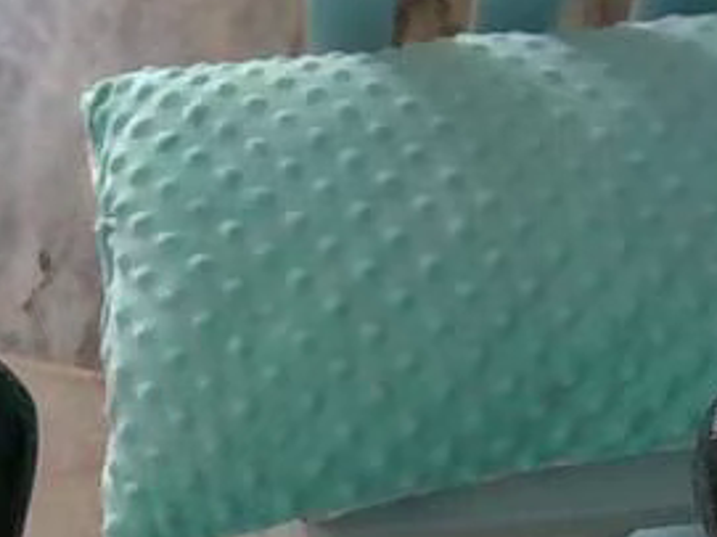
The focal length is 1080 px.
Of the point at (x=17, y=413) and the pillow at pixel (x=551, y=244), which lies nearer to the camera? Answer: point at (x=17, y=413)
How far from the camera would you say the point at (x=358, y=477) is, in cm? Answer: 45.7
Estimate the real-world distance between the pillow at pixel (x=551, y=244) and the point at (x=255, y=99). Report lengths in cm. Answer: 15.6
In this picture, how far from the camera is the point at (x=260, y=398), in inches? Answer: 17.9
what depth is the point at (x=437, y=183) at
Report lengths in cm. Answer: 48.6
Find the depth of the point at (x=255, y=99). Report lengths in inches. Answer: 20.3
